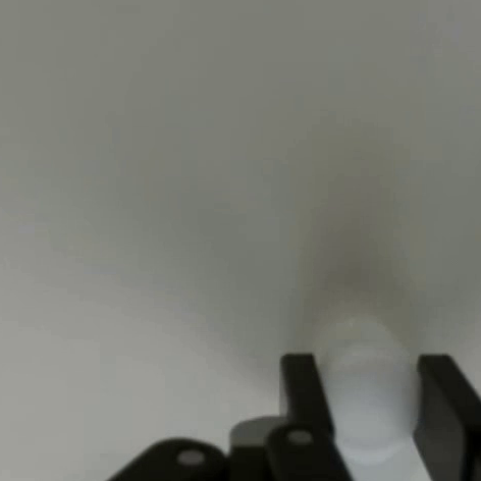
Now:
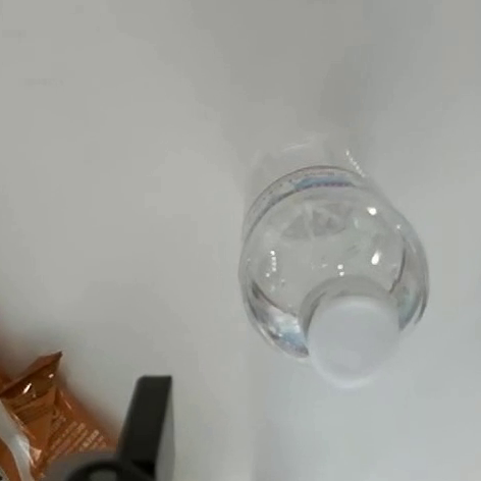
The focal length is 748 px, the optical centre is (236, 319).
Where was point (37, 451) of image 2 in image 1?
out of view
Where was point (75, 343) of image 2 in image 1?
out of view
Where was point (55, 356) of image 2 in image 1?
out of view
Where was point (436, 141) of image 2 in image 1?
out of view
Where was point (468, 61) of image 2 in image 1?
out of view
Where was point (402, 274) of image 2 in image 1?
out of view
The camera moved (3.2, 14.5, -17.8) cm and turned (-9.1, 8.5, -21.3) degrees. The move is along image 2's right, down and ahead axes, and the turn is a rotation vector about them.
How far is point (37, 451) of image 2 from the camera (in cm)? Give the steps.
In image 1: out of view, so can't triangulate
Depth ≈ 39.1 cm
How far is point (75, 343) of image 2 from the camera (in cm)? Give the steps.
In image 1: out of view, so can't triangulate
Depth ≈ 41.1 cm
